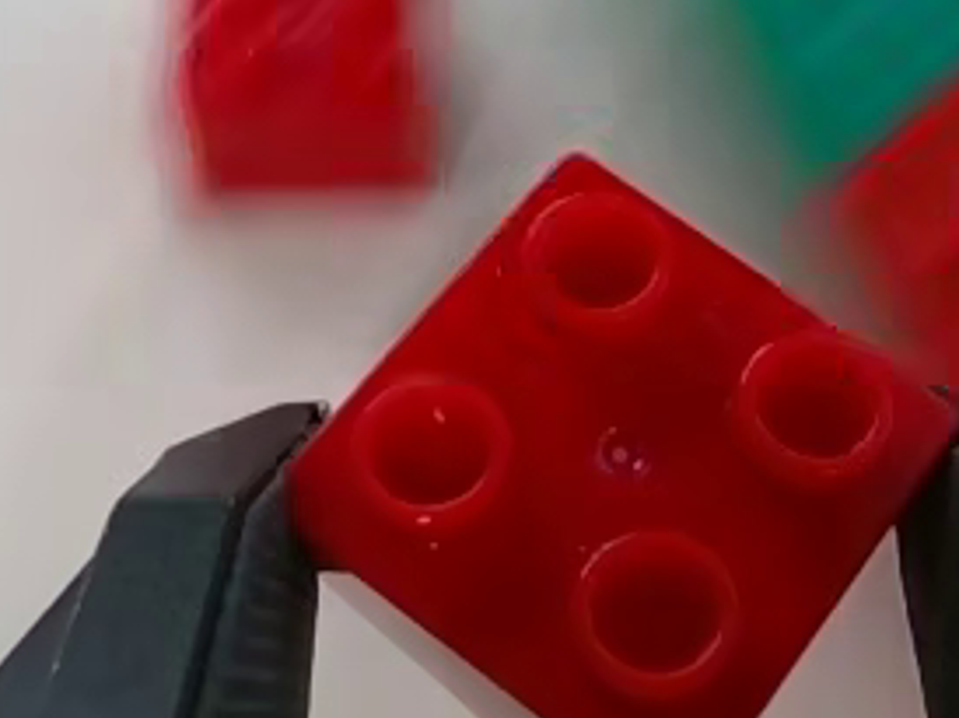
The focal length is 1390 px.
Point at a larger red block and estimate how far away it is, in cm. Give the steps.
Location: (621, 471)
Edges: (420, 321), (824, 622)
Span in pixels = √((824 − 420)² + (622 − 321)²) = 504 px
Real span ≈ 3.2 cm
Depth = focal length × real span / span in pixels = 1390 × 3.2 / 504 = 8.8 cm
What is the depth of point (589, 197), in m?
0.092
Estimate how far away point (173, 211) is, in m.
0.175
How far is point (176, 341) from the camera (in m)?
0.165
